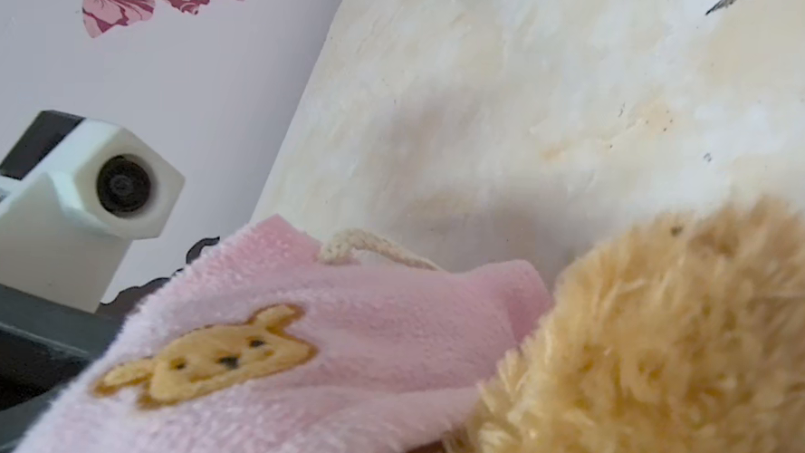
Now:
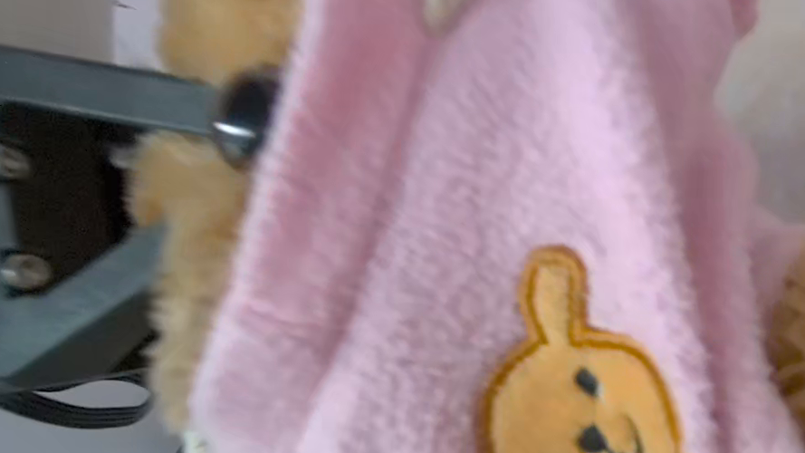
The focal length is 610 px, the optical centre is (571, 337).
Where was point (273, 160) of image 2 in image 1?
moved
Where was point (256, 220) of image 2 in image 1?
moved
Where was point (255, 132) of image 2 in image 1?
moved
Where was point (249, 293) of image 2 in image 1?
moved
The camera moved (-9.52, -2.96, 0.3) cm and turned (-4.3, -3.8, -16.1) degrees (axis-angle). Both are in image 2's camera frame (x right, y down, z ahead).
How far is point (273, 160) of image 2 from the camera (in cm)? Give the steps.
Same point in image 1: it moved, so can't triangulate
Depth by eye ≈ 7.7 cm
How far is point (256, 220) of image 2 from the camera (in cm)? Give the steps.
Same point in image 1: it moved, so can't triangulate
Depth by eye ≈ 7.8 cm
